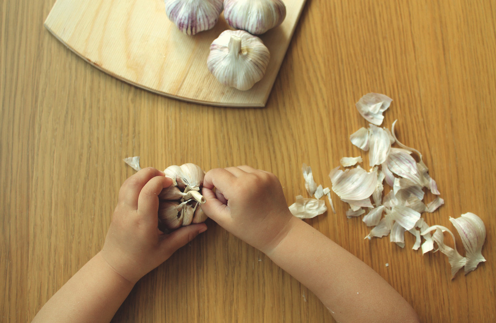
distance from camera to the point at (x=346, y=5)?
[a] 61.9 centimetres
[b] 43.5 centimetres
b
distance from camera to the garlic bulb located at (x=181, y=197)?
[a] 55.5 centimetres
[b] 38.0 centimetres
b
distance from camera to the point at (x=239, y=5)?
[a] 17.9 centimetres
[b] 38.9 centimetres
b
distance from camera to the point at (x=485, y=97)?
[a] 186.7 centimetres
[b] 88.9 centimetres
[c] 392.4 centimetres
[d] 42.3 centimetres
d
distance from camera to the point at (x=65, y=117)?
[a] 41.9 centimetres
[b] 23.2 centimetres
a
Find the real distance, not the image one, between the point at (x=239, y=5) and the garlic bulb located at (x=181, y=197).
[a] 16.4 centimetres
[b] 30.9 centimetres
a
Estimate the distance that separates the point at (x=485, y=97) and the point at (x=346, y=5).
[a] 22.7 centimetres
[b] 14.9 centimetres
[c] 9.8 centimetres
b
